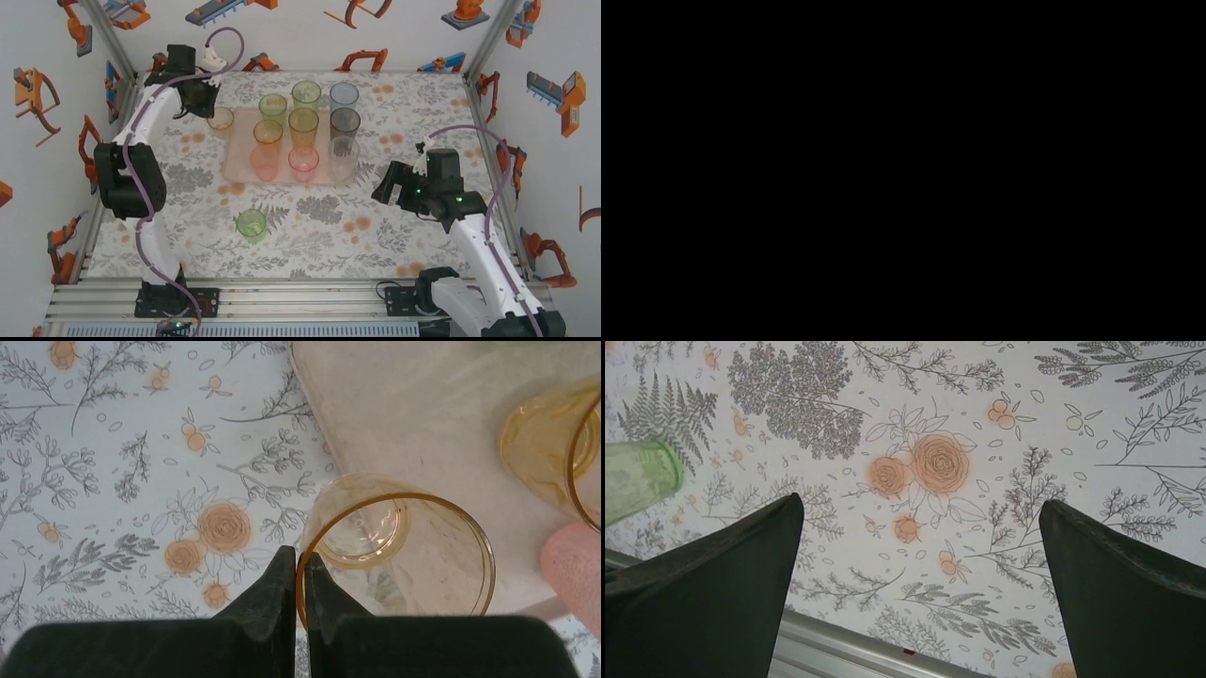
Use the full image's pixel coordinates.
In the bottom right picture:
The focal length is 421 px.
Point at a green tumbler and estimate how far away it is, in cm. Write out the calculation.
Location: (624, 484)
Opposite edges: (628, 441), (633, 514)
Apparent span = √((633 - 628)² + (514 - 441)²) = 73 px
Real span ≈ 6.4 cm
Distance = focal length · real span / apparent span = 421 · 6.4 / 73 = 36.9 cm
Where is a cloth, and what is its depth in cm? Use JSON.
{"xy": [921, 507], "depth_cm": 27.9}
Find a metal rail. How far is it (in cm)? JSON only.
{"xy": [902, 657], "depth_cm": 32.1}
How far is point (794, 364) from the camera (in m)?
0.299
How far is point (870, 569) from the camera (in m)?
0.314
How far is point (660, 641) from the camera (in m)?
0.070
